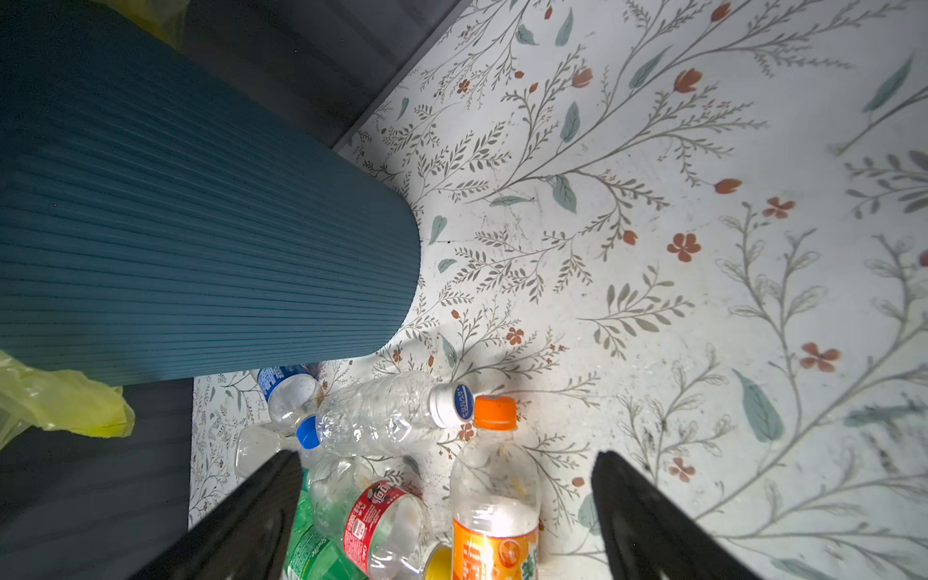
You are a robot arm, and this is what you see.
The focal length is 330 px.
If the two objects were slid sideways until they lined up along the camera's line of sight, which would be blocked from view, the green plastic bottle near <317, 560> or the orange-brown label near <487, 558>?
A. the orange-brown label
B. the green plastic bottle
B. the green plastic bottle
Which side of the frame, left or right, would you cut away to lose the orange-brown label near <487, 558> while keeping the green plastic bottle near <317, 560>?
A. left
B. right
B. right
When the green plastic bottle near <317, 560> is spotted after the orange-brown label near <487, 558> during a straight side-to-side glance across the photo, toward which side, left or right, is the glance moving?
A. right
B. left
B. left
